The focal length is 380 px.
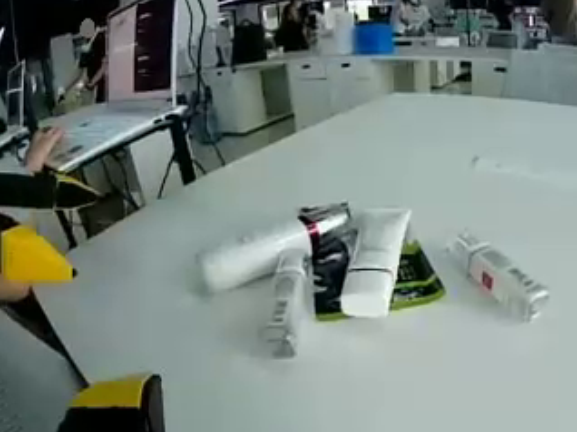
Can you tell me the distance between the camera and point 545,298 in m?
0.245

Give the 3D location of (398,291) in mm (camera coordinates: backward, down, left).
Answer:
(-329, 69, -97)

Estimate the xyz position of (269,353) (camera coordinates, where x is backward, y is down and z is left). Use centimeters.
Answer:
(-29.8, 11.0, 1.9)

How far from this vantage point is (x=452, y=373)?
0.237 m

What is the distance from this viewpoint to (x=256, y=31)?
3.540 metres

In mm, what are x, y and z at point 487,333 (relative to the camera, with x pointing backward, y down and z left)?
(-259, 94, -151)

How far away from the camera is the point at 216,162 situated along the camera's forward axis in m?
3.254

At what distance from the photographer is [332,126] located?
2.943 ft

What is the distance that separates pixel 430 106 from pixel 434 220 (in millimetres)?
648

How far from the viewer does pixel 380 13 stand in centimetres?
495.3

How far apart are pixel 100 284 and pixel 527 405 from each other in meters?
0.463

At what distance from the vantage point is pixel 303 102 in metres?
3.155

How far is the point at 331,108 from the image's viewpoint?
2968 millimetres

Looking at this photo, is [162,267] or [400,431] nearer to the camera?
[400,431]

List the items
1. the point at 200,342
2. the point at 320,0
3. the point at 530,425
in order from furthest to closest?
the point at 320,0
the point at 200,342
the point at 530,425

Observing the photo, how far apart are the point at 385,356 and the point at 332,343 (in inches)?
1.76

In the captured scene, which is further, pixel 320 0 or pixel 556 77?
pixel 320 0

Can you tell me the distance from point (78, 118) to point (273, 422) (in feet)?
3.012

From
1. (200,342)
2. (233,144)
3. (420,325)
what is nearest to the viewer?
(420,325)

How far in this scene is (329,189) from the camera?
0.563 metres

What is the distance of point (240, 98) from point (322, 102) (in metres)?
1.061

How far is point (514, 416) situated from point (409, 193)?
1.182ft
